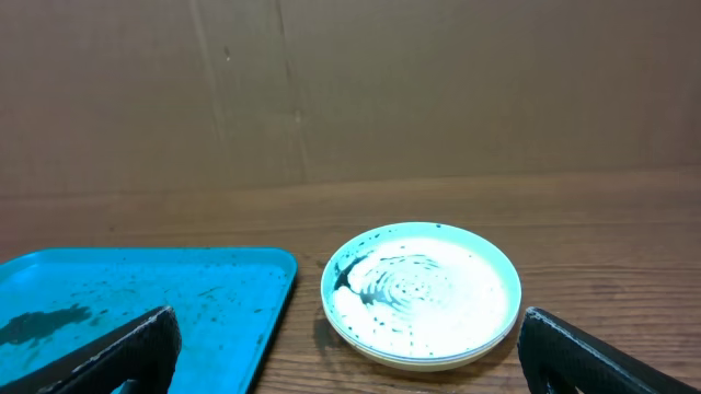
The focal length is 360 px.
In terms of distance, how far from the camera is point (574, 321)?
30.7 cm

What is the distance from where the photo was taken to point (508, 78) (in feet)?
1.747

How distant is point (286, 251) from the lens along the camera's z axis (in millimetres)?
425

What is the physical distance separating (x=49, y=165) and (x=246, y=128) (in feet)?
1.450

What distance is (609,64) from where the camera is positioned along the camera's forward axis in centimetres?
50.5

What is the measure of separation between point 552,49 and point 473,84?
0.115 metres

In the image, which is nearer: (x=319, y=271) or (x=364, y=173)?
(x=319, y=271)

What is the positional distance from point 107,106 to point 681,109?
3.072ft

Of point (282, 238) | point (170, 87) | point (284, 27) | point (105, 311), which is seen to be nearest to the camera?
point (105, 311)

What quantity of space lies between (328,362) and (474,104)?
0.440 meters

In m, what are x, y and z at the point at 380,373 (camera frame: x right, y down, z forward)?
(0.027, 0.143, 0.283)

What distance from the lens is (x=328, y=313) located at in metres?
0.316

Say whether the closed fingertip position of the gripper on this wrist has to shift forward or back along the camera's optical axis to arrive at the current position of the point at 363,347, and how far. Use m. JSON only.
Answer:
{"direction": "forward", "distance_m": 0.186}

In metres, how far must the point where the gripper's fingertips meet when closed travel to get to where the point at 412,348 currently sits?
0.220

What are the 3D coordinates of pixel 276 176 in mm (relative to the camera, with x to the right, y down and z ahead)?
(-131, -35, 658)

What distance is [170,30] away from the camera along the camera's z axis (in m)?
0.568

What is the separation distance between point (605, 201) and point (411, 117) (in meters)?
0.299

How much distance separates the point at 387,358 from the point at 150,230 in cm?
44.4

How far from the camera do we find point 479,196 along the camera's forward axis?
20.99 inches

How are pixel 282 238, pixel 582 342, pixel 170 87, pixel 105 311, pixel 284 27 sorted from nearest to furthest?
1. pixel 582 342
2. pixel 105 311
3. pixel 282 238
4. pixel 284 27
5. pixel 170 87

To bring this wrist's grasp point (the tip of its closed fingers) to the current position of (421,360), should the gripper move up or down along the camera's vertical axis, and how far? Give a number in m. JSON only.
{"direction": "down", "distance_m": 0.087}

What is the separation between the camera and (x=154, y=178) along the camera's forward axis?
69.4 cm

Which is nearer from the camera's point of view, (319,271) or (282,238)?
(319,271)

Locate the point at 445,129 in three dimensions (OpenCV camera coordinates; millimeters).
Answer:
(159, -108, 579)

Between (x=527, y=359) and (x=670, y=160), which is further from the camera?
(x=670, y=160)

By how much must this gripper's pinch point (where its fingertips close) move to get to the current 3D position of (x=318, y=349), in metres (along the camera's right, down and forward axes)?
(-0.025, 0.100, 0.216)

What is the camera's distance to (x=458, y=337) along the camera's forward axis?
293 mm
